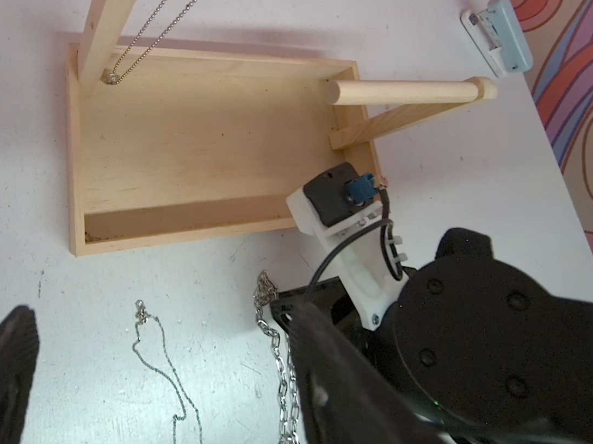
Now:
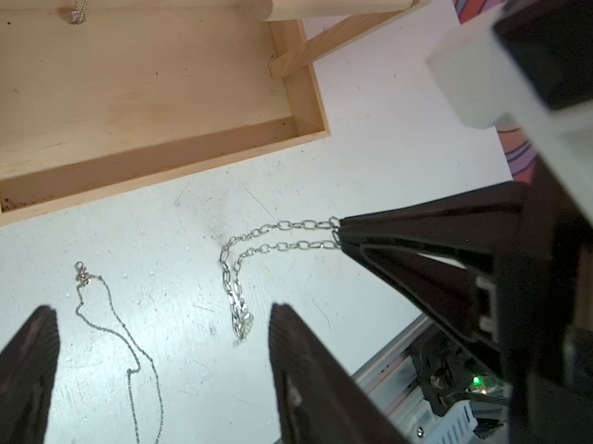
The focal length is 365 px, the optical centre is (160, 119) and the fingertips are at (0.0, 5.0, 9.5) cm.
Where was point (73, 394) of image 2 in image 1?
[122, 428]
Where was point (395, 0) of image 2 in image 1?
[459, 94]
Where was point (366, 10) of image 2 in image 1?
[430, 100]
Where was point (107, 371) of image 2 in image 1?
[155, 412]
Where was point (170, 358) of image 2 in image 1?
[214, 412]
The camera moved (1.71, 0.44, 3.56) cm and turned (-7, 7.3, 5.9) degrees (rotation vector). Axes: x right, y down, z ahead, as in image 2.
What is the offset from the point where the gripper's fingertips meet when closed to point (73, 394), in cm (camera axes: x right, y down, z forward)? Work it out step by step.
Same point in image 1: (122, 428)
Lens distortion: small
Corrected for the turn = (122, 428) rotated by (7, -7.3, -5.9) degrees = (107, 367)
Shift in x = 107 - 73 = 34 px
Pixels from centre = 107 - 160 = -53 px
Depth = (focal length * move right - pixels from centre * move ahead) / shift = (365 * 1.71 - (-53) * 3.56) / 34 = (624.15 - (-188.68)) / 34 = 812.83 / 34 = 23.9 cm
Right of the camera ≈ -5.8 cm
Down from the camera ≈ 16.9 cm
Offset = (right, down, depth) - fingertips = (-5.8, 16.9, 23.9) - (0.0, 5.0, 9.5) = (-5.8, 11.9, 14.4) cm
Would closing now pinch that exact spot? no
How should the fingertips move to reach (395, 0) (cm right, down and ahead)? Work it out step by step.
Same point in image 1: (459, 94)
Lens distortion: small, but non-square pixels can throw off triangulation
Depth ≈ 24.4 cm
Right of the camera ≈ 15.7 cm
Down from the camera ≈ -7.5 cm
Offset = (right, down, depth) - fingertips = (15.7, -7.5, 24.4) - (0.0, 5.0, 9.5) = (15.7, -12.5, 14.9) cm
Would closing now pinch that exact spot? no
